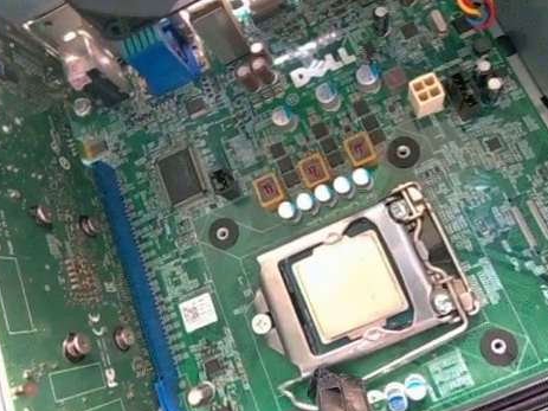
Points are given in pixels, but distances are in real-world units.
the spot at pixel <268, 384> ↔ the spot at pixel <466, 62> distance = 142 mm
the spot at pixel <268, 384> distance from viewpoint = 168 mm
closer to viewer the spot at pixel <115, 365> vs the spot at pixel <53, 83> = the spot at pixel <115, 365>
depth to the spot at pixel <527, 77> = 176 mm
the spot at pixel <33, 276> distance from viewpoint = 135 mm
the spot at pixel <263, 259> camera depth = 174 mm
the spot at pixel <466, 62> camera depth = 174 mm
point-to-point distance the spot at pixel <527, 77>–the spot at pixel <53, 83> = 188 mm
